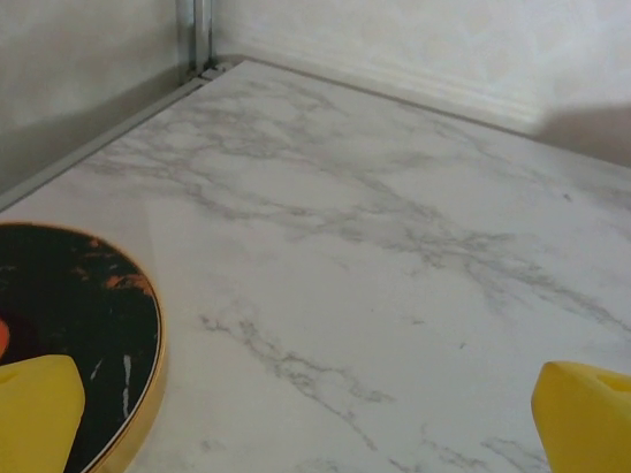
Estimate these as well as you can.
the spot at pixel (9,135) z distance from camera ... 33.3 cm
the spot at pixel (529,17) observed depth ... 39.6 cm
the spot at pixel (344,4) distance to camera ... 44.0 cm
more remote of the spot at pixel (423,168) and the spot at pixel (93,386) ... The spot at pixel (423,168)
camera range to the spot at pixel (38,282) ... 19.7 cm
